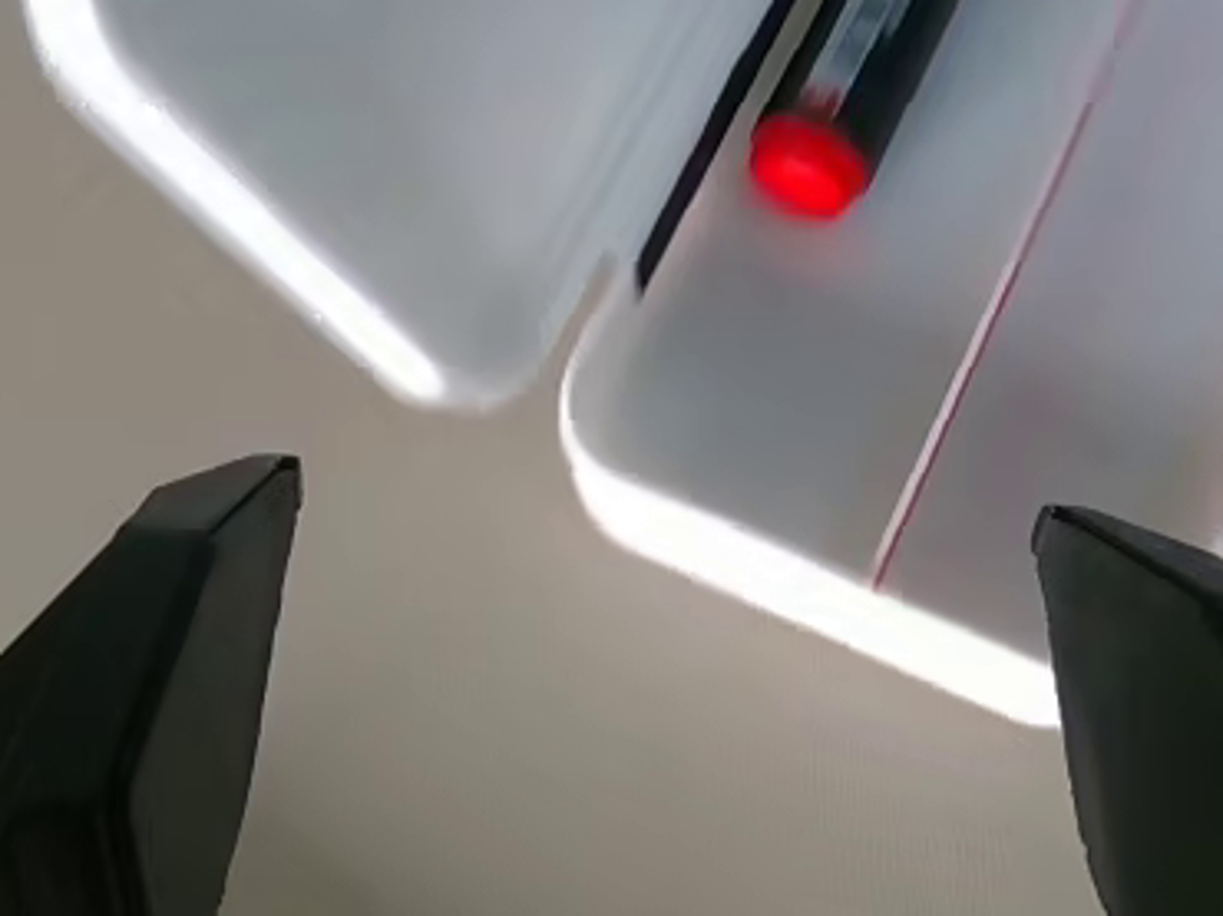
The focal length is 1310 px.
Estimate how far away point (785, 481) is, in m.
0.180
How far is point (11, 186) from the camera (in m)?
0.231
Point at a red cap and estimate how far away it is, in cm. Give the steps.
Location: (808, 166)
Edges: (754, 132), (855, 200)
Span in the image = √((855 − 754)² + (200 − 132)²) = 122 px
True span ≈ 1.7 cm
Depth = focal length × true span ÷ span in the image = 1310 × 1.7 ÷ 122 = 18.3 cm
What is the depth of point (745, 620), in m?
0.178
